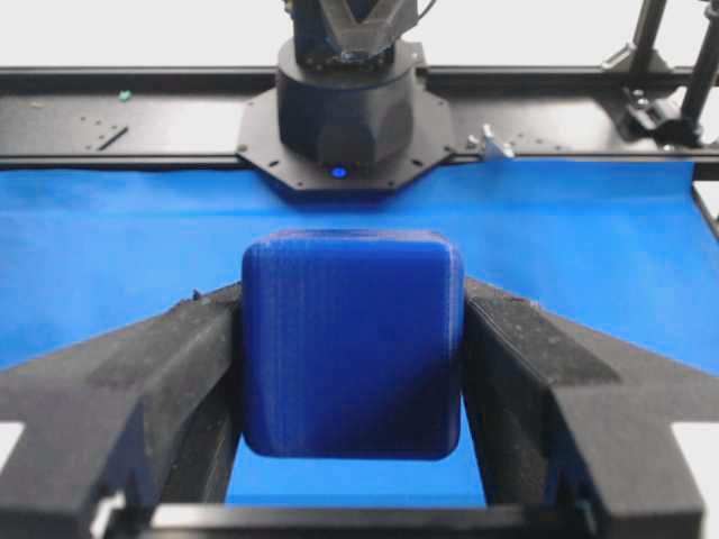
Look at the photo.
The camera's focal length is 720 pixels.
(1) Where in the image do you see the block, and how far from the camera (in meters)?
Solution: <352, 343>, 0.136 metres
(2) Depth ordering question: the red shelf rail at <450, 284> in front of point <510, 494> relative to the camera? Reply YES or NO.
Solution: I don't see the red shelf rail anywhere in the frame.
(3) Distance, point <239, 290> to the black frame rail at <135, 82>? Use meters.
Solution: Roughly 0.682 metres.
